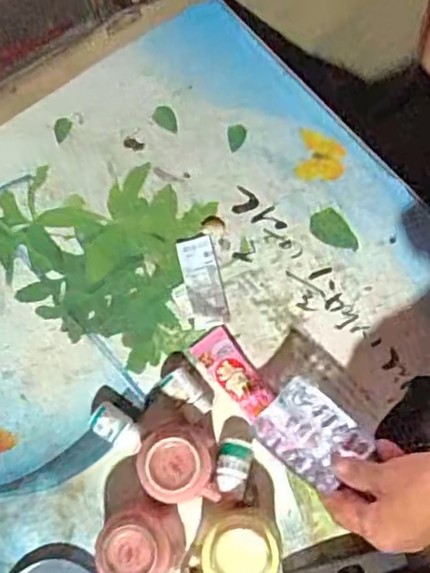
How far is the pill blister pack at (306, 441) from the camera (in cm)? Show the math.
Edge pixels: (285, 383), (368, 457)
Actual span ≈ 8.6 cm
Span in the image = √((368 - 285)² + (457 - 383)²) = 111 px
Focal length ≈ 660 px
Depth = focal length · actual span / span in the image = 660 · 8.6 / 111 = 51.1 cm
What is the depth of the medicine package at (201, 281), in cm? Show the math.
Edge pixels: (188, 238), (208, 330)
Actual span ≈ 8.4 cm
Span in the image = √((208 - 188)² + (330 - 238)²) = 94 px
Depth = focal length · actual span / span in the image = 660 · 8.4 / 94 = 59.0 cm
